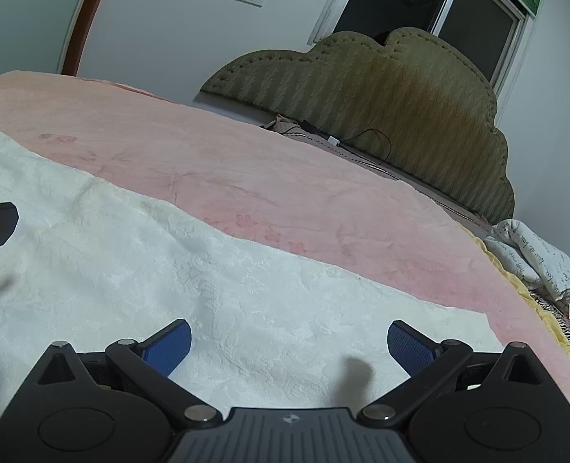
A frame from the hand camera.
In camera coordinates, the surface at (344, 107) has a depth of 1307 millimetres.
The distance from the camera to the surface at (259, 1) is 1074 millimetres.
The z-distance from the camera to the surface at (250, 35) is 1150 millimetres.
